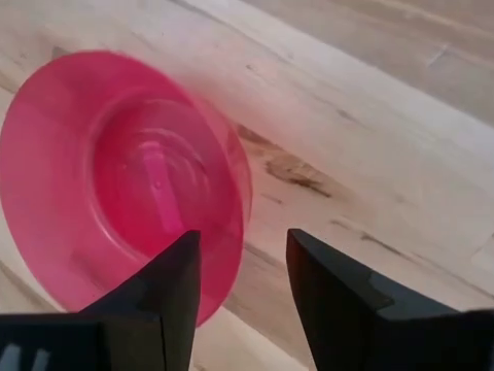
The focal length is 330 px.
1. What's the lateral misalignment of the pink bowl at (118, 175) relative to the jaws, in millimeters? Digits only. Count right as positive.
-62
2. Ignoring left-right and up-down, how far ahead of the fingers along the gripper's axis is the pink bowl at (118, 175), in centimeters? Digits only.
7
